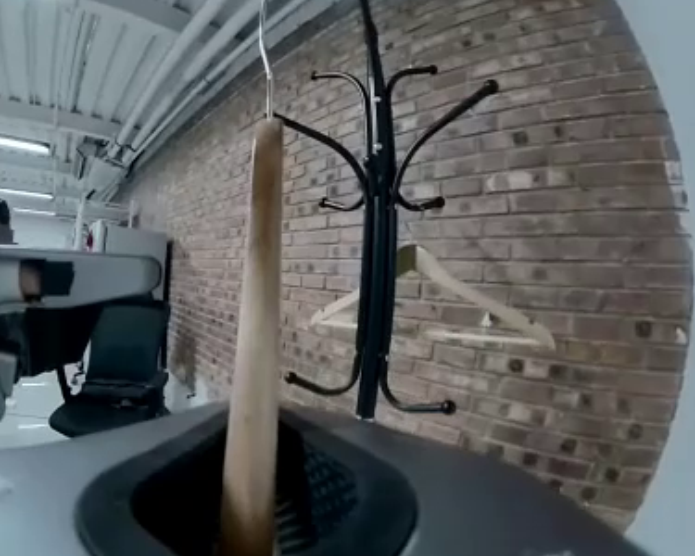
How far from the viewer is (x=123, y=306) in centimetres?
121.7

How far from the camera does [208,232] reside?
1531 mm

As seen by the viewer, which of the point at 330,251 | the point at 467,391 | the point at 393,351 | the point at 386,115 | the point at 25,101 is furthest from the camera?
the point at 25,101

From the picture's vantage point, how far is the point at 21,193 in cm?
240.5

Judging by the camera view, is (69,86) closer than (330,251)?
No

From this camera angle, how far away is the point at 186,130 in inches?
72.90

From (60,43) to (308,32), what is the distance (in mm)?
1913

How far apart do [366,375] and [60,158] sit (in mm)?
5088

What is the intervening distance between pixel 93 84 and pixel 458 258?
10.027 feet

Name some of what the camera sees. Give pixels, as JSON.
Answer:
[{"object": "wooden clothes hanger", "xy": [254, 338]}]

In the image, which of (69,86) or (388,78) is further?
(69,86)

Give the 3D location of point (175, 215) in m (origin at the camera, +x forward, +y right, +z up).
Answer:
(1.866, -1.316, 0.494)

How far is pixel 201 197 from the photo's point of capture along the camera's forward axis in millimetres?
1614

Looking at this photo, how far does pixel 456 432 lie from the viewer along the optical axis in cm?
75.0

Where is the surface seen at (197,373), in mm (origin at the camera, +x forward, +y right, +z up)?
(1551, -915, -626)

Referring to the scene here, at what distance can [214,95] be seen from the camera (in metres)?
1.608

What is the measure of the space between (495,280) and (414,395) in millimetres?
390

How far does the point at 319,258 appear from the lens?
1.049 meters
